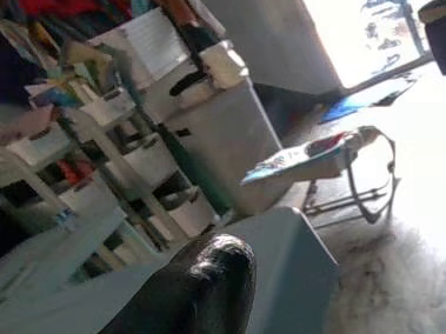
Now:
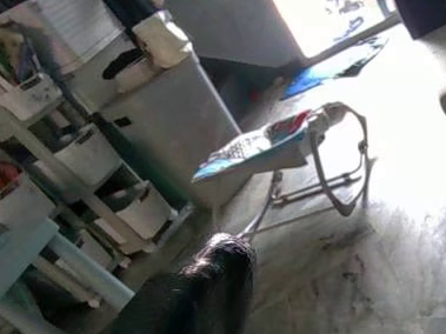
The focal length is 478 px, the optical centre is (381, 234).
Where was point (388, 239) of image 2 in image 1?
[408, 245]
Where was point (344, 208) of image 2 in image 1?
[371, 217]
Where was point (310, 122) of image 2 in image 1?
[346, 140]
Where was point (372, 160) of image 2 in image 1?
[398, 179]
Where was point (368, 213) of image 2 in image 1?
[391, 223]
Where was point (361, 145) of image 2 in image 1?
[390, 165]
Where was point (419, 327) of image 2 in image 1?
[428, 316]
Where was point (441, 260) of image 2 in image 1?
out of view
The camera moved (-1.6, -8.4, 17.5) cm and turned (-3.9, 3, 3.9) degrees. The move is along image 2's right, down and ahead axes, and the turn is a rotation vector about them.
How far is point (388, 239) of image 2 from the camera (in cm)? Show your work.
Match in image 1: (408, 245)
Lens distortion: small
With the camera's turn undone = (408, 245) rotated by (3.9, -3, -3.9) degrees = (383, 211)
Disparity in y = 211 - 239 = -28 px
Pixels from centre = 211 - 234 = -23 px
Depth = (focal length * move down - pixels from centre * move ahead) / disparity = (478 * (-8.4) - (-23) * 17.5) / (-28) = (-4015.2 - (-402.5)) / (-28) = -3612.7 / (-28) = 129.0 cm
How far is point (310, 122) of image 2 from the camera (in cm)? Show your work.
Match in image 1: (346, 140)
Lens distortion: small
With the camera's turn undone = (346, 140) rotated by (3.9, -3, -3.9) degrees = (312, 109)
Disparity in y = 109 - 122 = -13 px
Pixels from centre = 109 - 234 = -125 px
Depth = (focal length * move down - pixels from centre * move ahead) / disparity = (478 * (-8.4) - (-125) * 17.5) / (-13) = (-4015.2 - (-2187.5)) / (-13) = -1827.7 / (-13) = 140.6 cm
